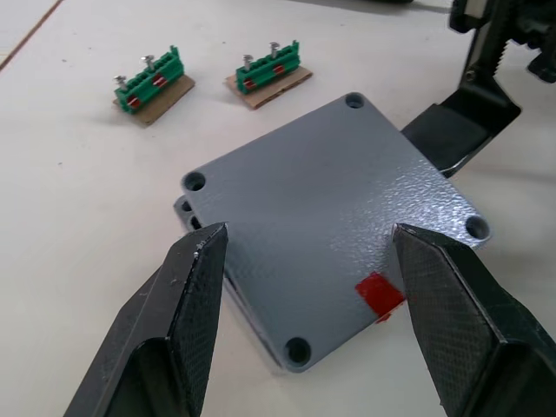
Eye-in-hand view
the spot at (228, 74) observed depth:
231 mm.
the spot at (219, 107)–the grey-blue lid at (335, 217) distance:
139 mm.
the spot at (389, 181) or the spot at (445, 375) in front:
The spot at (445, 375).
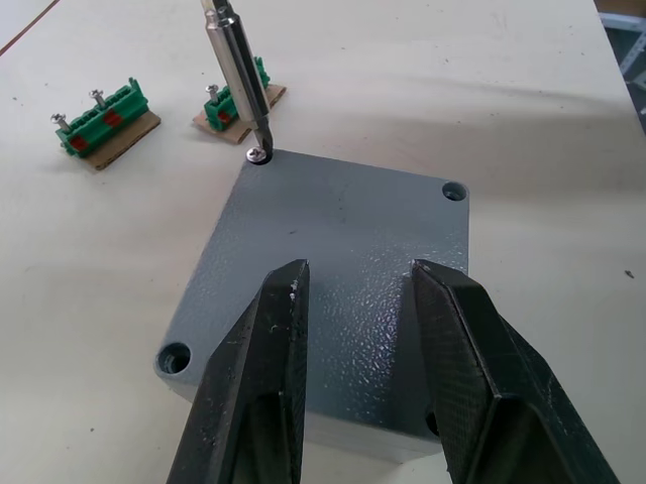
the corner screw at (258, 153) observed depth:
127 mm.
the corner screw at (258, 153)–the textured grey lid at (342, 262) distance:
48 mm.
the spot at (461, 136) or the spot at (381, 224) in front:
The spot at (381, 224).
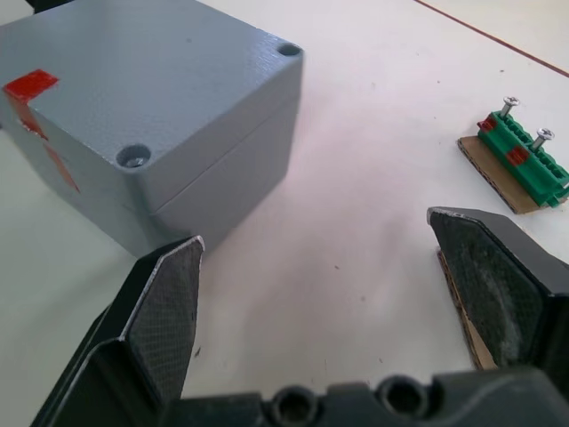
the lid at (160, 80) observed depth:
96 mm.
the lid at (160, 80)–the spot at (134, 67) distance:
11 mm.
